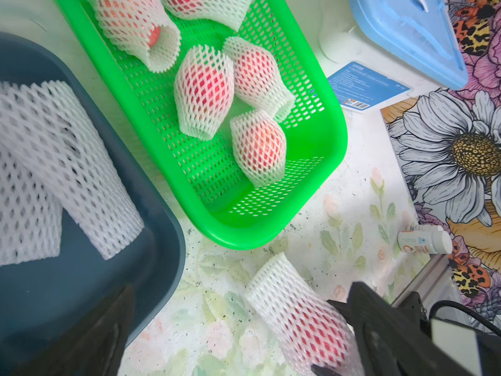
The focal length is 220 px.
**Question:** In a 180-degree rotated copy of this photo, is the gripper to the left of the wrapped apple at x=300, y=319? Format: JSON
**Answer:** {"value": "no"}

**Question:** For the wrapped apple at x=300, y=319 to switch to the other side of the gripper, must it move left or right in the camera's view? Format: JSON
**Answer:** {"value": "left"}

